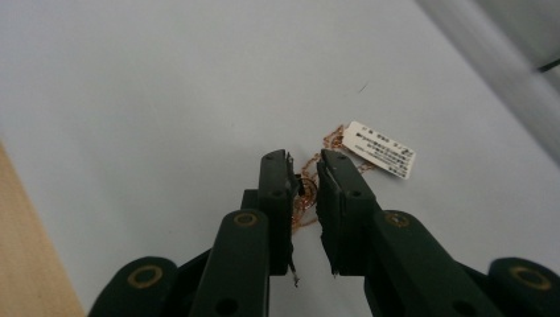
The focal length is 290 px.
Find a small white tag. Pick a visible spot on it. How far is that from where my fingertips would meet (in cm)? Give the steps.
Where the fingertips would meet: pixel (302, 175), depth ≈ 11.2 cm
Small white tag: pixel (391, 155), depth ≈ 12.0 cm
Forward = object depth - fingertip depth = 12.0 - 11.2 = 0.8 cm
Right of the fingertips ≈ 3.8 cm
Down from the fingertips ≈ -0.8 cm
Distance = √(forward² + right² + down²) = √(0.8² + 3.8² + (-0.8)²) = 4.0 cm
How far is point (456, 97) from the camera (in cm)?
12.4
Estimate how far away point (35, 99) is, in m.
0.135
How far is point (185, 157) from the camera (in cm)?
12.6
